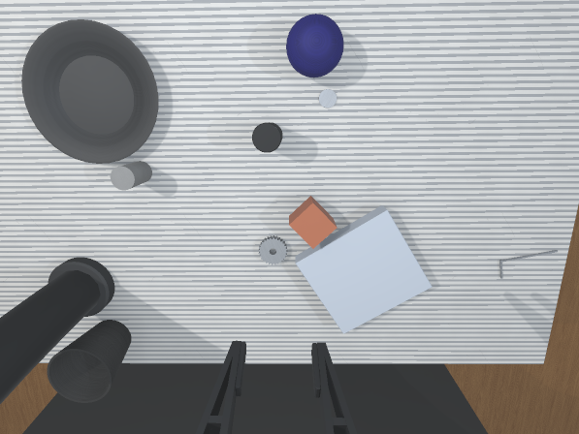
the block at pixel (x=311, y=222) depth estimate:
439 millimetres
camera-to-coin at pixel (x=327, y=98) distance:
437 millimetres
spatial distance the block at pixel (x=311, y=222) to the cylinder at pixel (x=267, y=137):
123 millimetres
